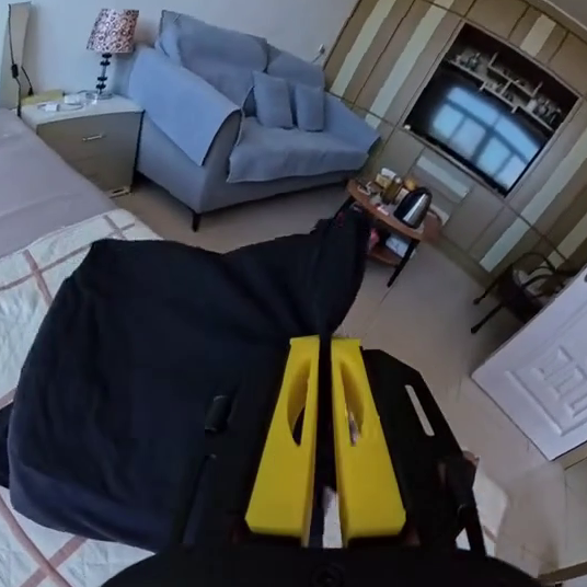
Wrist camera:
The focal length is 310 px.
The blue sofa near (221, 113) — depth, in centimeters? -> ~112.8 centimeters
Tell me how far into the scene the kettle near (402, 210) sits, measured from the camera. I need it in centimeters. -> ~164.8 centimeters
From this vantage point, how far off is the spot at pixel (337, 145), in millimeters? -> ~2330 millimeters
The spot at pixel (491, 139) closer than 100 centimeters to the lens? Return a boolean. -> False
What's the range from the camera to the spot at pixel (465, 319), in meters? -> ~2.098 meters
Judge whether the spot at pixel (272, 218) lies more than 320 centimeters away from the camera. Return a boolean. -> False
